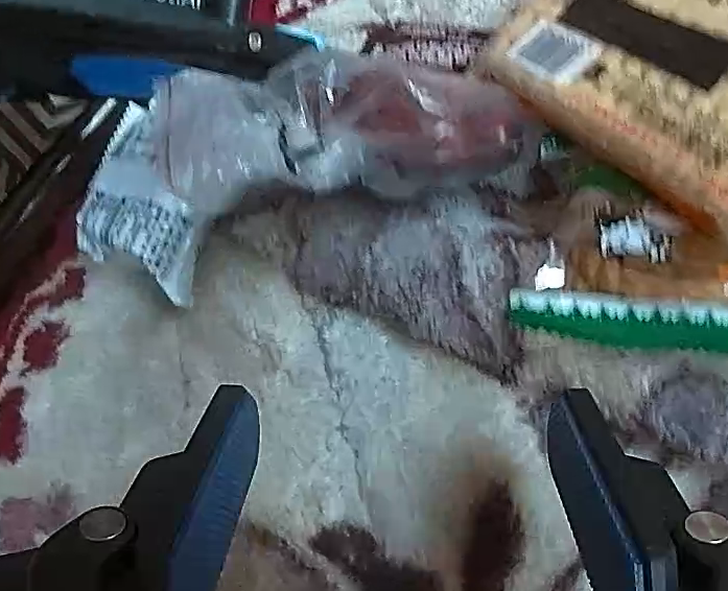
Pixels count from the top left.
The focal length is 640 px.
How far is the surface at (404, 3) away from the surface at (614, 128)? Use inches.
Somewhere around 5.8 in.
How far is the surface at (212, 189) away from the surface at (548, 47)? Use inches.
Somewhere around 4.2 in.
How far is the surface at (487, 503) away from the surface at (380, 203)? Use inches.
Somewhere around 3.5 in.
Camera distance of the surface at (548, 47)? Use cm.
15.5 cm, roughly.
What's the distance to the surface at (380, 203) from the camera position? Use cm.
Looks like 18.2 cm.
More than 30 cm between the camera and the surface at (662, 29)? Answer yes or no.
No.
